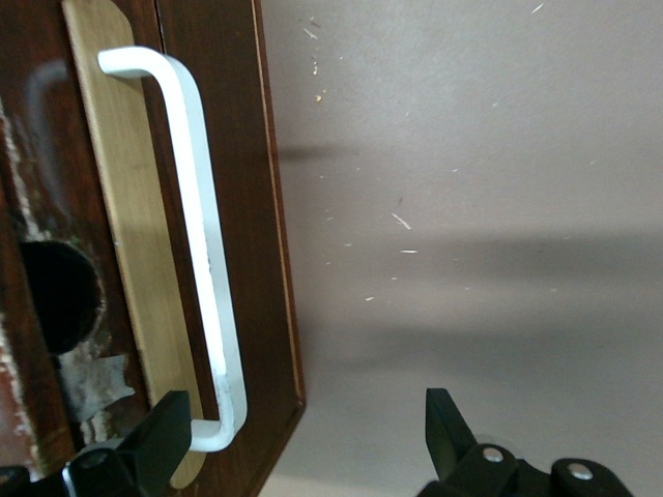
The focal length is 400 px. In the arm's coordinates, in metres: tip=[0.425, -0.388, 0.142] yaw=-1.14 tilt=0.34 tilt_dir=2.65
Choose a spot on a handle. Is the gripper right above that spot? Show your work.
Handle: at (127, 61)
Spot straight below the gripper: (374, 279)
Gap right in the image ≈ -0.060 m
Gap up in the image ≈ 0.132 m
Image right, in the arm's axes = (cos(yaw), sin(yaw)) = (cos(-1.14), sin(-1.14)) = (0.418, -0.909)
Image up, in the arm's axes = (-sin(yaw), cos(yaw)) = (0.909, 0.418)
Move = gap right * image right + gap up * image up = -0.060 * (0.418, -0.909) + 0.132 * (0.909, 0.418) = (0.095, 0.110) m
Goal = tip + move = (0.425, -0.388) + (0.095, 0.110) = (0.520, -0.278) m
Length of the move = sqrt(0.095^2 + 0.110^2) = 0.145 m
Lined up (within 0.02 m)? 0.145 >= 0.02, so no
